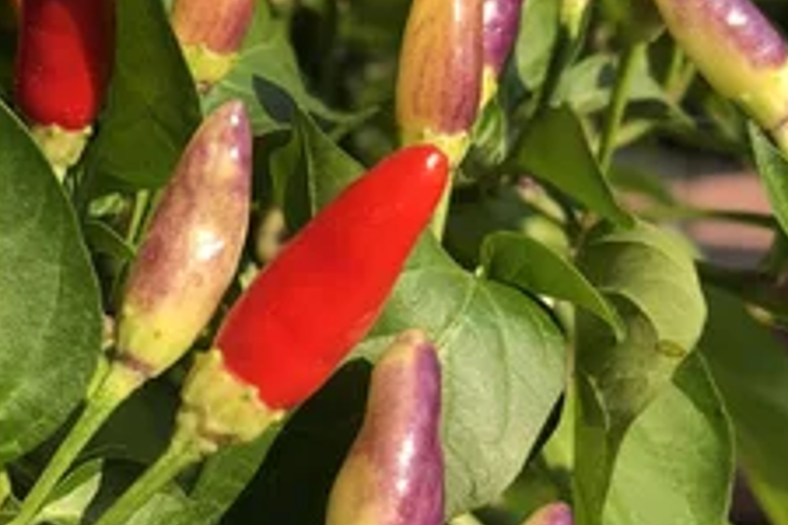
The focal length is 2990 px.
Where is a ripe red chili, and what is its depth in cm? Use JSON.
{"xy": [330, 278], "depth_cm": 25.0}
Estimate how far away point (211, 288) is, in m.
0.254
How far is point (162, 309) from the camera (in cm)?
25.3
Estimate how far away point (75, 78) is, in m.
0.277
